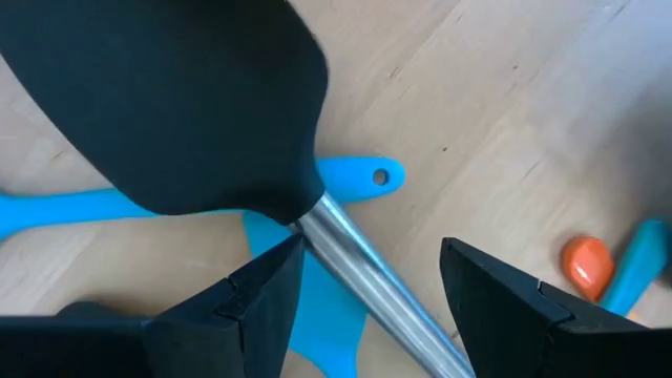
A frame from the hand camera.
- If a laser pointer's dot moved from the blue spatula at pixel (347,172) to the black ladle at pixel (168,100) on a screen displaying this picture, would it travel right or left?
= left
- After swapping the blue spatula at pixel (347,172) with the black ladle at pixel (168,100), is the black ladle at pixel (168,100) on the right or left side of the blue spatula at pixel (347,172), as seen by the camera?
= right
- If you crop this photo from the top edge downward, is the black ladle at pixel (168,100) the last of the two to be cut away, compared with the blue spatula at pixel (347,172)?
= no
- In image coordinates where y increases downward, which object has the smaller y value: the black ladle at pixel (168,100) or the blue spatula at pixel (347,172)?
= the black ladle
